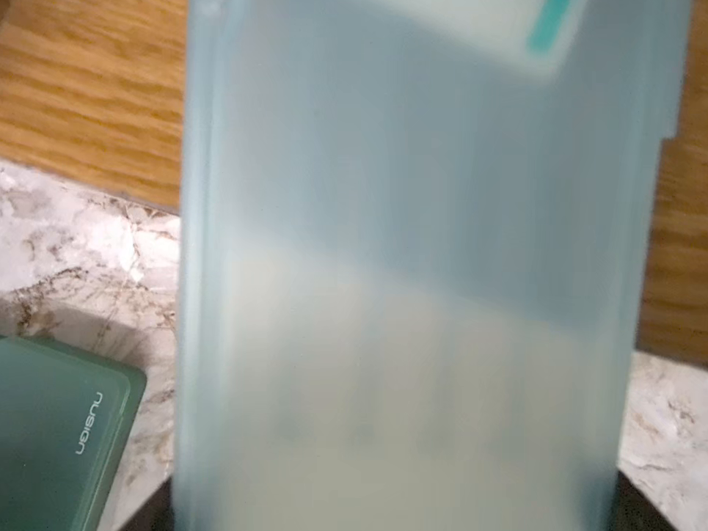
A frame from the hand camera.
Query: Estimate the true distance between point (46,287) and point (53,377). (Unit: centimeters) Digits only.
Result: 5.4
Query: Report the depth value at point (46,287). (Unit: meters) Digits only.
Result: 0.285
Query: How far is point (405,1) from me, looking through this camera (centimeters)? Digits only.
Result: 7.2
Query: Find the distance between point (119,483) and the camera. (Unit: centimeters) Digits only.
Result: 27.7
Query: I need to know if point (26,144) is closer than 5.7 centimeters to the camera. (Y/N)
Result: N
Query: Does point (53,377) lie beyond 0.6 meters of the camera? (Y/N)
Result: N
